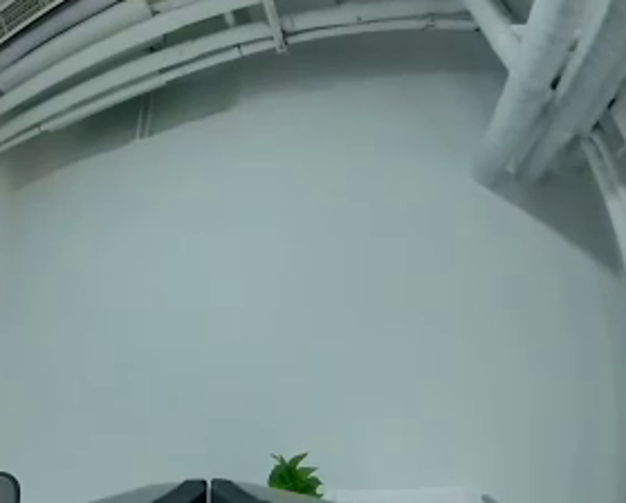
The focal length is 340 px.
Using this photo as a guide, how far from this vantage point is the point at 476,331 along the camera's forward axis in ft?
4.132

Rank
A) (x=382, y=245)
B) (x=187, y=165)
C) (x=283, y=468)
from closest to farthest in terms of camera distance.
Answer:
(x=283, y=468), (x=382, y=245), (x=187, y=165)

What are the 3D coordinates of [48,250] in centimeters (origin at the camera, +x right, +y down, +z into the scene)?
(-146.8, -5.6, 154.0)

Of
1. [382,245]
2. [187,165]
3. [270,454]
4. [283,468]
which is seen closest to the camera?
[283,468]

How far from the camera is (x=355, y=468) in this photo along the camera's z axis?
1.091 meters

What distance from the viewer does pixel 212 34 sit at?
145.4 cm

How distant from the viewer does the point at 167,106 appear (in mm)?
1840

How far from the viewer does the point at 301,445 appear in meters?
1.128

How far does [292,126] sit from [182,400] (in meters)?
1.366

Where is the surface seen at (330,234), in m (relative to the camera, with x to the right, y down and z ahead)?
(0.075, -0.069, 1.440)

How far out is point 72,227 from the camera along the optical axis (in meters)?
1.578

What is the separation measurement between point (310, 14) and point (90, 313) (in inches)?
68.50

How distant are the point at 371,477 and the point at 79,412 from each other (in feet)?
4.245

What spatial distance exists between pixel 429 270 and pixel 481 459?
712 millimetres

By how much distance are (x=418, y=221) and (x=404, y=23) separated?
3.031 feet

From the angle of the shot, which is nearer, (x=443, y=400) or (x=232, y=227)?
(x=443, y=400)

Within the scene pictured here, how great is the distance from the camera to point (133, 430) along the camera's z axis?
1154mm

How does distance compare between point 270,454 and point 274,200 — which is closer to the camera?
point 270,454

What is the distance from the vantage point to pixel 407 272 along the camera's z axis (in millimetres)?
1360

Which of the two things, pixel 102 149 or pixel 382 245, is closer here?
pixel 382 245

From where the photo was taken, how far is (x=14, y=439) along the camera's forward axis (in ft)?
3.685

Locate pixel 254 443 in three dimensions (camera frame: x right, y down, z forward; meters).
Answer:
(-0.188, 0.713, 1.133)

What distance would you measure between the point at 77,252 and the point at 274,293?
110.8 centimetres
